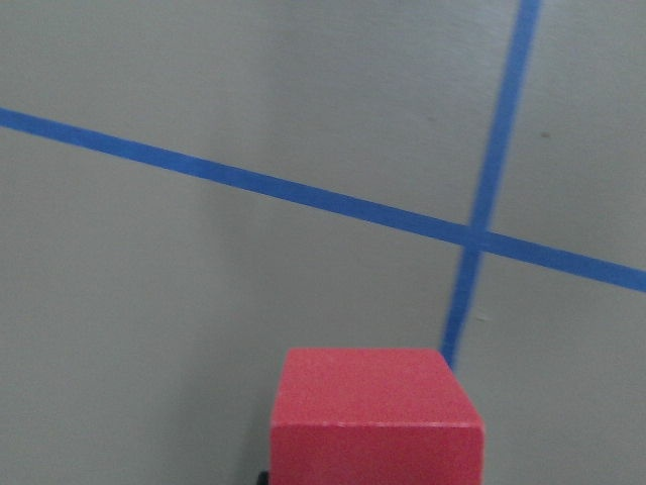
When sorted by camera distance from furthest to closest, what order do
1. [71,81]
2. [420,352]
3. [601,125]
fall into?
[71,81] → [601,125] → [420,352]

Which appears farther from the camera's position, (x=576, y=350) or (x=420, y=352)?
(x=576, y=350)

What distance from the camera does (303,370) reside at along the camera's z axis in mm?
145

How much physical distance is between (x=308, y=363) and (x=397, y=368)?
0.028 metres

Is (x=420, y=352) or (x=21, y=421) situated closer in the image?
(x=420, y=352)

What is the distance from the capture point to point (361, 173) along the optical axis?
24.0cm

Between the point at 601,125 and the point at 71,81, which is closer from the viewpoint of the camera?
the point at 601,125

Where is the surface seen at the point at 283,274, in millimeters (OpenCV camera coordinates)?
(-21, 18, 246)

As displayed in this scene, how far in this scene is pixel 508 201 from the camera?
232 mm

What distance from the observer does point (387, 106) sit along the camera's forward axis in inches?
9.33

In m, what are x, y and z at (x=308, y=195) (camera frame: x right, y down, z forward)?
(-0.008, -0.024, 0.243)

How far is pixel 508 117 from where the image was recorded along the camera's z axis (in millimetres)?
230

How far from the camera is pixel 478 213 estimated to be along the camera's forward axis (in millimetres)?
234

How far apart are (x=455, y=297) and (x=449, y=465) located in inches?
5.09

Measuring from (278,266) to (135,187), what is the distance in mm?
89

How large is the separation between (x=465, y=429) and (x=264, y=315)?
149mm

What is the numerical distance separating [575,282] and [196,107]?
0.214m

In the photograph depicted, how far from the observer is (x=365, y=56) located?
0.237 meters

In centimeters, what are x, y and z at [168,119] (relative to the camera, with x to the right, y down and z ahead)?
(-8.3, -6.5, 25.0)

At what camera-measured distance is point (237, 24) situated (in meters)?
0.244

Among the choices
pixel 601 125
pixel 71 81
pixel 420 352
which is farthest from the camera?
pixel 71 81

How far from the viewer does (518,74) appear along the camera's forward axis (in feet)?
0.752

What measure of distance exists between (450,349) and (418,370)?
0.324 feet
